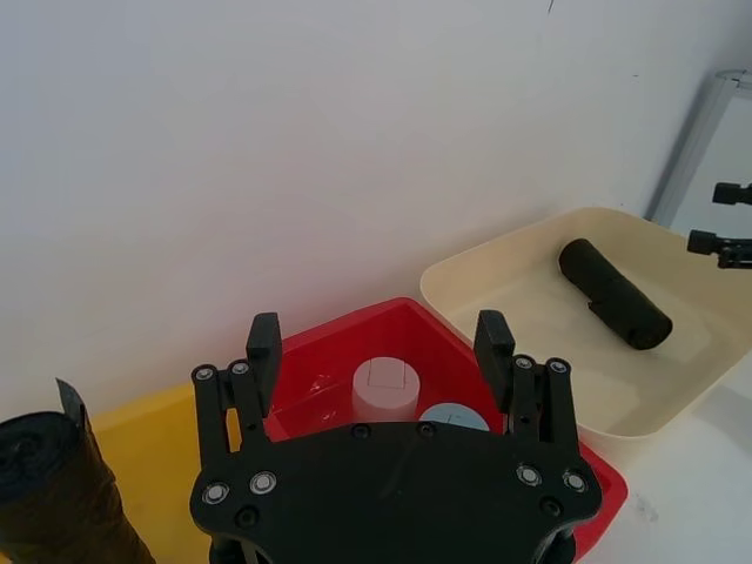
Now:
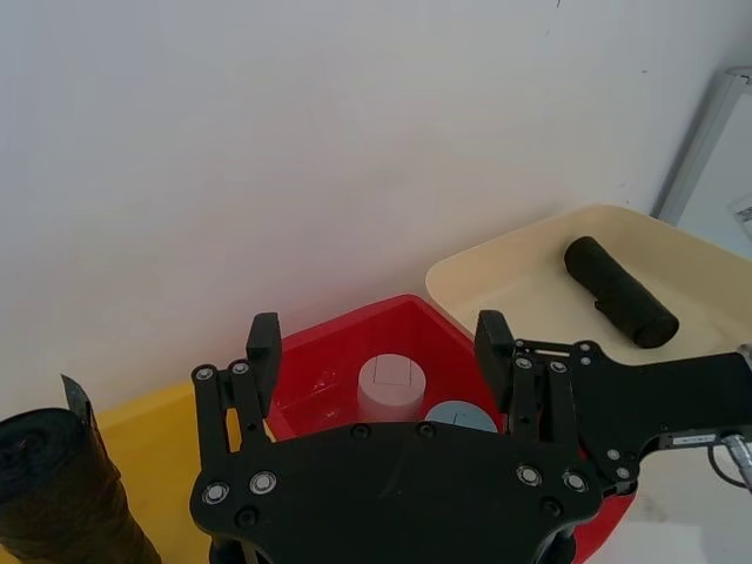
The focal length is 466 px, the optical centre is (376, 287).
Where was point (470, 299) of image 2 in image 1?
[464, 302]
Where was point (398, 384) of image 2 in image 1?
[393, 387]
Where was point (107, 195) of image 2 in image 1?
[102, 200]
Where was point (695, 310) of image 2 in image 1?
[688, 312]
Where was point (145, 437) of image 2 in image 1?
[140, 441]
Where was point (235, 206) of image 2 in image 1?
[230, 210]
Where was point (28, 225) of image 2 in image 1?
[23, 229]
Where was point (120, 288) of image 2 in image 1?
[115, 292]
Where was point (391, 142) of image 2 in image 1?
[385, 146]
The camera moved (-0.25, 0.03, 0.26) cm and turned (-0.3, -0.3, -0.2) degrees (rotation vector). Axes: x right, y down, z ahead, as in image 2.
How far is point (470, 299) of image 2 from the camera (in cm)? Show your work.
Match in image 1: (464, 302)
Lens distortion: small
With the camera's turn undone = (464, 302) rotated by (0.3, 0.3, 0.2) degrees = (466, 300)
Disparity in x = 466 - 470 = -4 px, too small to triangulate
Depth by eye ≈ 53.7 cm
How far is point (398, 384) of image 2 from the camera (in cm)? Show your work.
Match in image 1: (393, 387)
Lens distortion: small
With the camera's turn undone = (393, 387) rotated by (0.3, 0.3, 0.2) degrees = (395, 385)
Disparity in x = 395 - 398 = -3 px, too small to triangulate
Depth by eye ≈ 33.9 cm
